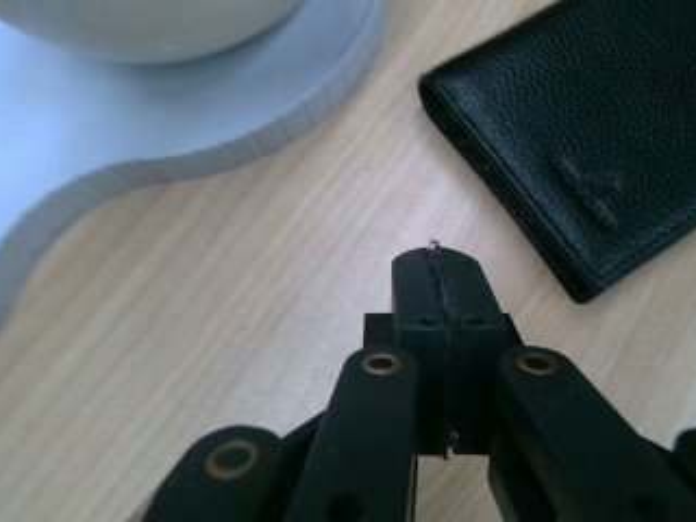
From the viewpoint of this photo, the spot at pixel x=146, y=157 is one hundred sixty-six millimetres away.
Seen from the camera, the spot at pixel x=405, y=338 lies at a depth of seventy-eight millimetres.
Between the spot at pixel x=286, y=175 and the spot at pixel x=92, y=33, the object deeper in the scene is the spot at pixel x=286, y=175.
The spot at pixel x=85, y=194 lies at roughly one hundred seventy-two millimetres from the camera.
